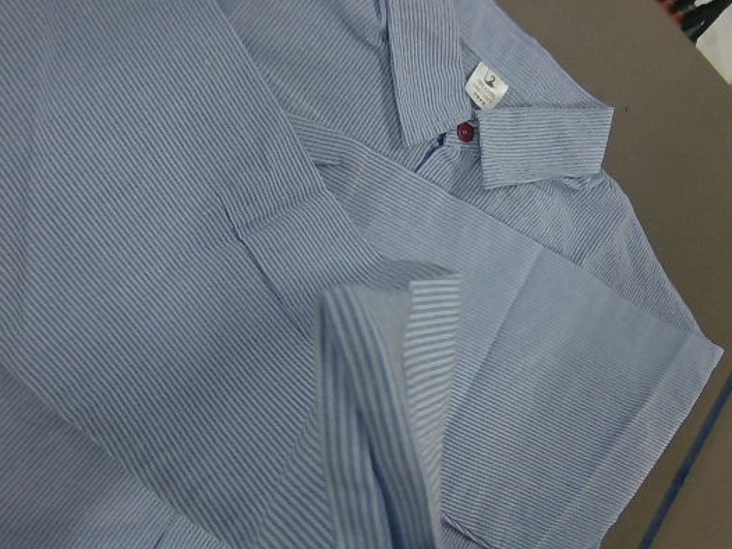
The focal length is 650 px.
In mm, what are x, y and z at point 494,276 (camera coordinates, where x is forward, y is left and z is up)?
(420, -84, -1)

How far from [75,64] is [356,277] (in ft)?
0.605

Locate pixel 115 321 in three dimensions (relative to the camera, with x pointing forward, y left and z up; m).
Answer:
(0.338, 0.129, -0.024)

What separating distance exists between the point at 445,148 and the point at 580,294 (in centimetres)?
14.4

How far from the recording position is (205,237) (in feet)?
1.153

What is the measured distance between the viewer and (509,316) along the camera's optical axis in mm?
426

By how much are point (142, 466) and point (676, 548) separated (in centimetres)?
40.5

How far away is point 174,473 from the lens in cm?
35.4

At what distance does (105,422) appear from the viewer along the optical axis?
1.114ft

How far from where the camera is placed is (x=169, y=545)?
355 millimetres

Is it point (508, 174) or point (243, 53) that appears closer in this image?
point (243, 53)

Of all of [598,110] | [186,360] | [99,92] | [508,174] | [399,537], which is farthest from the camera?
[598,110]

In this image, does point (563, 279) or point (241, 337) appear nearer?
point (241, 337)

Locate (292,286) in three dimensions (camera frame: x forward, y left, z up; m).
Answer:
(0.371, 0.042, -0.007)

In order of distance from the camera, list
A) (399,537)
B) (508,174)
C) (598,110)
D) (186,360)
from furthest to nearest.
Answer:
1. (598,110)
2. (508,174)
3. (186,360)
4. (399,537)

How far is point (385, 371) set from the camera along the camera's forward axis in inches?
6.49

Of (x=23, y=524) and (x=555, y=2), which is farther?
(x=555, y=2)

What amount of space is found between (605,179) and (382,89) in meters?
0.172

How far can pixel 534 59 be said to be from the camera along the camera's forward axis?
41.9 cm

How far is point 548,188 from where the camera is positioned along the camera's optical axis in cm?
42.9

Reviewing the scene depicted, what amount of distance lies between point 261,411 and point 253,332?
4.6cm

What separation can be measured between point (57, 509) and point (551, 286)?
320 millimetres

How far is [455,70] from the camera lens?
398 mm
